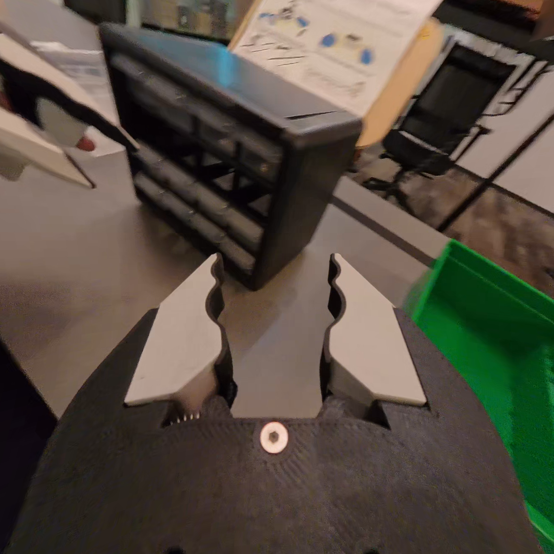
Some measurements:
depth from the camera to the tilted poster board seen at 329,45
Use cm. Approximately 40.7 cm.
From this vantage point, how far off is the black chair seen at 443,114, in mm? Approximately 1725 mm.
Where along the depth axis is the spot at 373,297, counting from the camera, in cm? Approximately 9.6 cm.
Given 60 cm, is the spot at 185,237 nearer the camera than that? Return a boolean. True
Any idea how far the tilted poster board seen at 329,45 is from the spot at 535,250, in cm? Approximately 333.3 cm.
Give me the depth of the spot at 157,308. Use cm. Approximately 8.9 cm.
